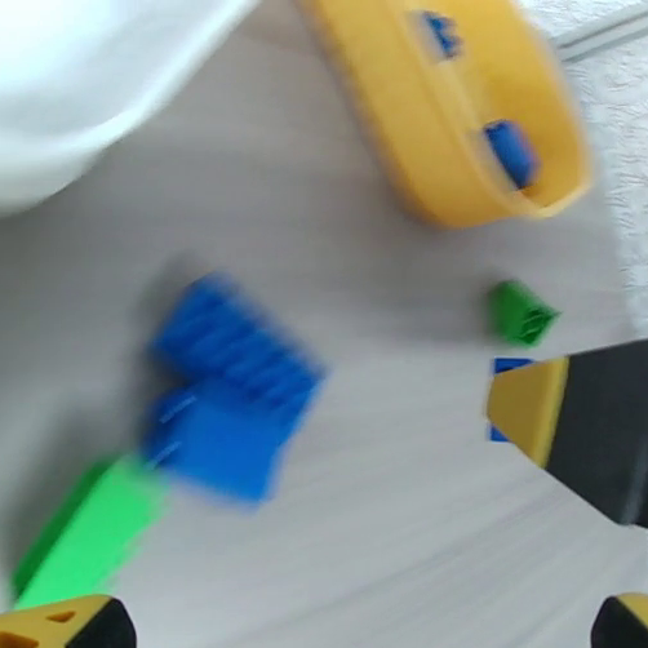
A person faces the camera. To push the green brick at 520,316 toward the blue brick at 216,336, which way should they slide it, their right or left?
right

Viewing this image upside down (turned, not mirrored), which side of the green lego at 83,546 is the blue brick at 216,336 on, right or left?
left

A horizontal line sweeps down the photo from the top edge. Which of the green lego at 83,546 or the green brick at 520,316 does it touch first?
the green brick

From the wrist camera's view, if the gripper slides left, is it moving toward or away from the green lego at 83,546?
toward

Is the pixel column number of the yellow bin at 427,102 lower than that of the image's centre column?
no

